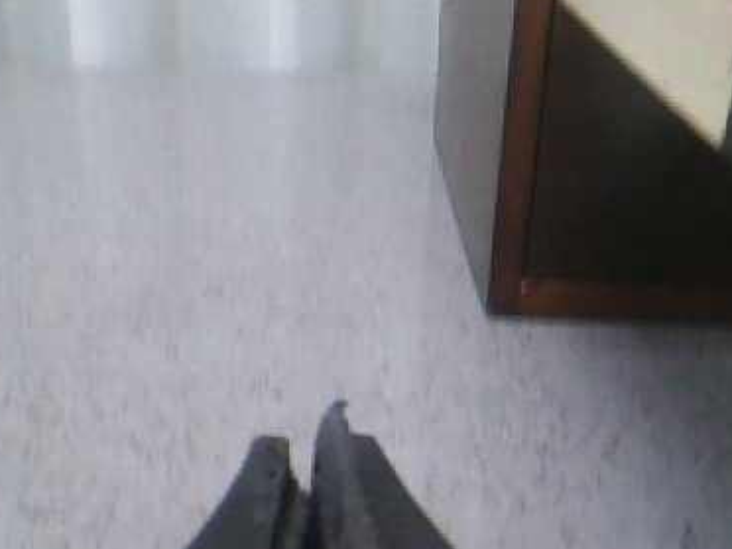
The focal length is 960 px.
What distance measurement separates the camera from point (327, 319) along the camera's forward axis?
0.36 meters

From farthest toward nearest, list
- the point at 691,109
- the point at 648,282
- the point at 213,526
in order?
the point at 648,282, the point at 691,109, the point at 213,526

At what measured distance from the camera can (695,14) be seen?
0.21 meters

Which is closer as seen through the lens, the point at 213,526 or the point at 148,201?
the point at 213,526

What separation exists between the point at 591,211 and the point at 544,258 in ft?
0.08

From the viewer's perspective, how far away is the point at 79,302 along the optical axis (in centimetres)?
37.1

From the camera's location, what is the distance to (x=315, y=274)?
15.84 inches

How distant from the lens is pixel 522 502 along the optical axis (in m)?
0.26

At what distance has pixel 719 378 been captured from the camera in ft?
1.08

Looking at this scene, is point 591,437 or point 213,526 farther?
point 591,437

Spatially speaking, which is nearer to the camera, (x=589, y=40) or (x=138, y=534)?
(x=138, y=534)

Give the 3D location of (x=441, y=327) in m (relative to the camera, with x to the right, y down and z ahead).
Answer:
(0.028, 0.020, 0.359)

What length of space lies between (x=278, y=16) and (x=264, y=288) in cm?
41.8

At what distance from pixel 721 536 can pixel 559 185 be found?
0.446ft

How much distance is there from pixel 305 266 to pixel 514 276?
9.6 centimetres

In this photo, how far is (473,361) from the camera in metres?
0.34

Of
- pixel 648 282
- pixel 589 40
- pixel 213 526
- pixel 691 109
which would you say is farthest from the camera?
pixel 648 282

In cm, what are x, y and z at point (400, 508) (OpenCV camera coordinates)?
(0.3, 2.3, 9.3)

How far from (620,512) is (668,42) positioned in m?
0.12

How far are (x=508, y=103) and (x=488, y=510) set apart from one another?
0.14 m

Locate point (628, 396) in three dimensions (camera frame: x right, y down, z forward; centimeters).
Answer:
(8.5, 4.0, 31.8)

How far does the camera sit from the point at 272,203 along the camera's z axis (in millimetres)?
485

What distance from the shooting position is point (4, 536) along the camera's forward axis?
24.3 cm
